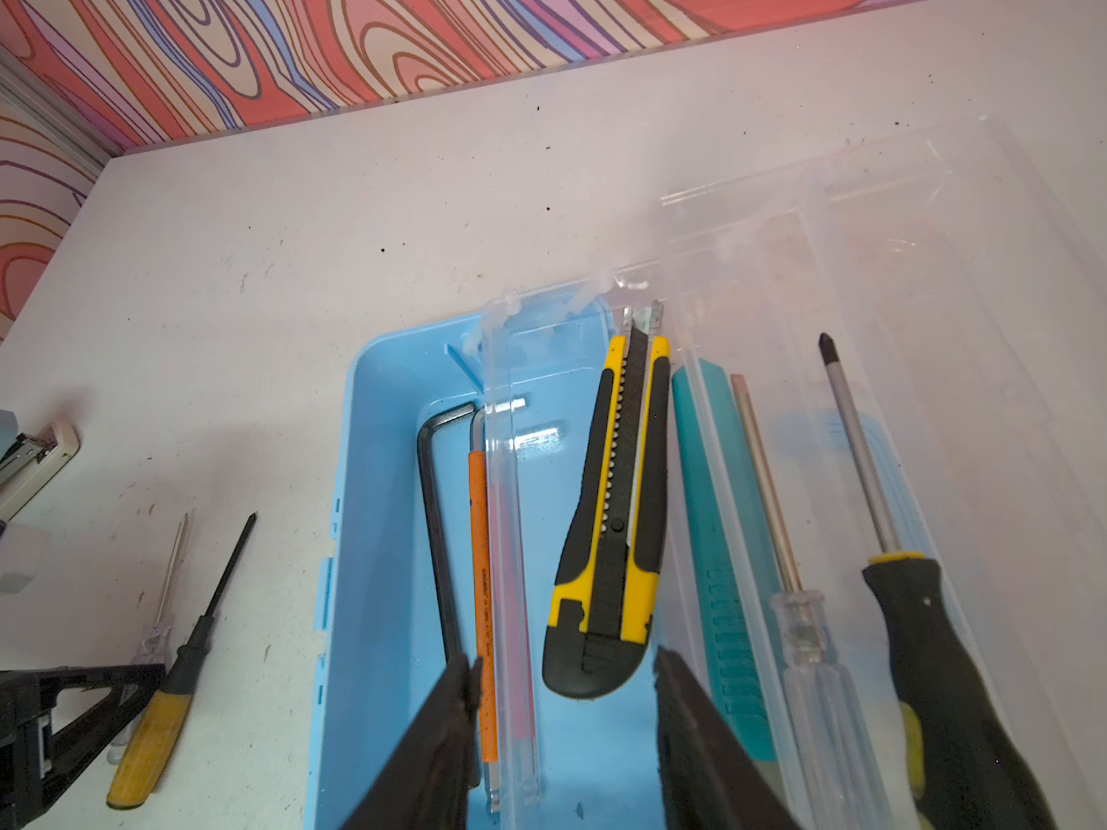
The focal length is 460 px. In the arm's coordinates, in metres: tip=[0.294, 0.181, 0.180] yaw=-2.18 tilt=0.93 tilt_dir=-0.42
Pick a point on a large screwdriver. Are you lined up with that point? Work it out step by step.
Large screwdriver: pixel (972, 779)
Spot straight below the gripper: (607, 663)
Error right in the image ≈ 0.087 m
Error up in the image ≈ -0.021 m
Image right, in the arm's axes = (cos(yaw), sin(yaw)) = (cos(-2.18), sin(-2.18)) = (-0.572, -0.820)
Image up, in the arm's axes = (-sin(yaw), cos(yaw)) = (0.820, -0.572)
Move = error right · image right + error up · image up = 0.087 · (-0.572, -0.820) + (-0.021) · (0.820, -0.572) = (-0.067, -0.059) m
Target = tip + move = (0.294, 0.181) + (-0.067, -0.059) = (0.227, 0.122) m
Length of the move = √((-0.067)² + (-0.059)²) = 0.089 m
Lined up (within 0.02 m)? 0.089 ≥ 0.02, so no
